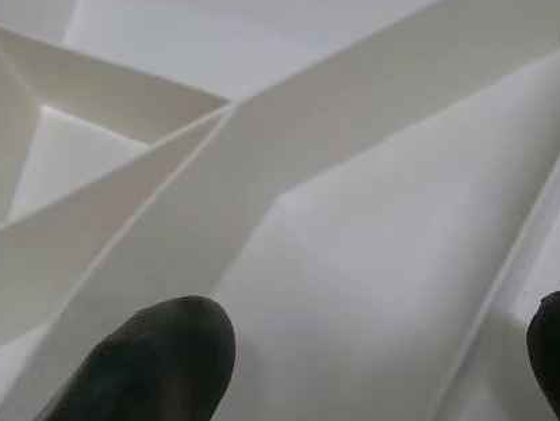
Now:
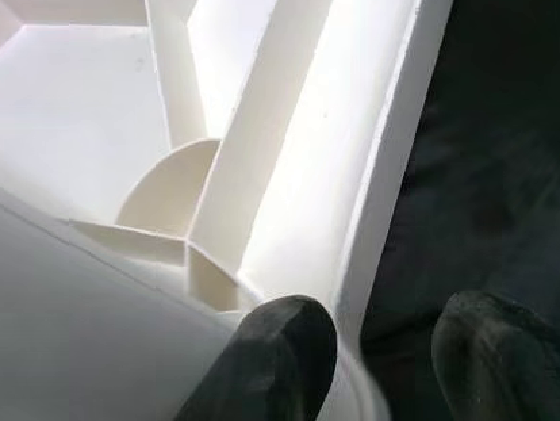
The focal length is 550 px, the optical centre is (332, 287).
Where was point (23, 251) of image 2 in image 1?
out of view
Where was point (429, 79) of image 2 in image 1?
out of view
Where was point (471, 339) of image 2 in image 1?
on the gripper
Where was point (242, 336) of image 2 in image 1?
on the gripper
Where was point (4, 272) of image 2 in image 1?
out of view
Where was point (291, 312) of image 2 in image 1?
on the gripper
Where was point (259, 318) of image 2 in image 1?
on the gripper
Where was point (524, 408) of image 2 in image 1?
on the gripper
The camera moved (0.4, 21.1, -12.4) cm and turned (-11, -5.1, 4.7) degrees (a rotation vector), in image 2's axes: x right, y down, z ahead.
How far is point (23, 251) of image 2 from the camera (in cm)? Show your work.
In image 1: out of view, so can't triangulate
Estimated depth ≈ 6.5 cm
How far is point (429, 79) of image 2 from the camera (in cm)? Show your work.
In image 1: out of view, so can't triangulate
Estimated depth ≈ 19.0 cm
